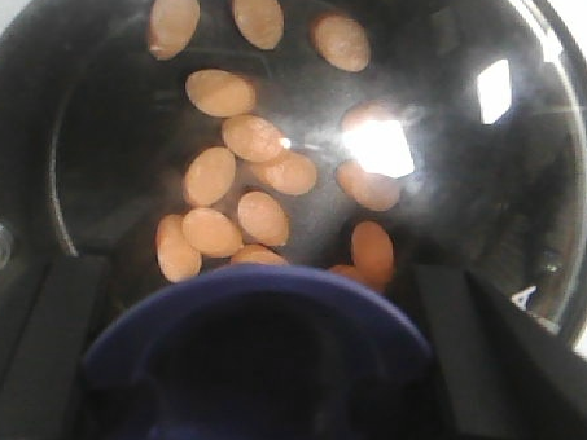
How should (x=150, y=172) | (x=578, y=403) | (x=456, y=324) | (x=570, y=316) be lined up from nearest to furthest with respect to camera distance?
(x=578, y=403), (x=456, y=324), (x=570, y=316), (x=150, y=172)

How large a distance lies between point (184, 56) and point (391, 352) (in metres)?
0.164

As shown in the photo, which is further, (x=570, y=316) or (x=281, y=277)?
(x=570, y=316)

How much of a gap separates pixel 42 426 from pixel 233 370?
1.14 inches

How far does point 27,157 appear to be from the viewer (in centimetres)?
22.2

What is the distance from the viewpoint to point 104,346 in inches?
3.41

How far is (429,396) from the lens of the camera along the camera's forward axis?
0.091 metres

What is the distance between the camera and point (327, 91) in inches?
9.46

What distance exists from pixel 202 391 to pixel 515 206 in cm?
15.6

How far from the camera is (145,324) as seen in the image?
0.088 m

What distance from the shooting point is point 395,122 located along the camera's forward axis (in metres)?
0.247

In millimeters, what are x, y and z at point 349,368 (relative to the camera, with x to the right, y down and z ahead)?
(8, 22, 96)

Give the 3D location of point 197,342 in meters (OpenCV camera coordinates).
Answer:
(-0.014, 0.017, 0.092)

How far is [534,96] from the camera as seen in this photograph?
0.201m

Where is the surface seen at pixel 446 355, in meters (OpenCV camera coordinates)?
(0.021, 0.018, 0.091)

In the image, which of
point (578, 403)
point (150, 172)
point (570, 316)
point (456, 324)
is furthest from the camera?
point (150, 172)

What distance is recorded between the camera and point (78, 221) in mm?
238

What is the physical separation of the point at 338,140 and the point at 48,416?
0.185 metres

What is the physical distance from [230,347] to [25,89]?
16.0 cm

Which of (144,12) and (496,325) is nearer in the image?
(496,325)

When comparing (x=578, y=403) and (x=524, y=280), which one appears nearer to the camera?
(x=578, y=403)

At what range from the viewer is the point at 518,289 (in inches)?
8.61
